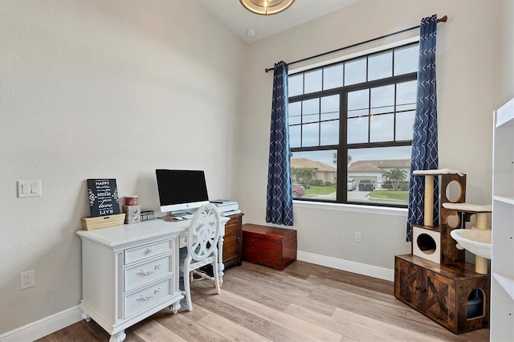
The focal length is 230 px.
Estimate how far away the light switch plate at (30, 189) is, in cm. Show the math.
Endpoints: (17, 189), (41, 189)
Real size ≈ 17.0 cm
Apparent size = 41 − 17 = 24 px
Depth = focal length × real size ÷ apparent size = 230 × 17.0 ÷ 24 = 162.9 cm
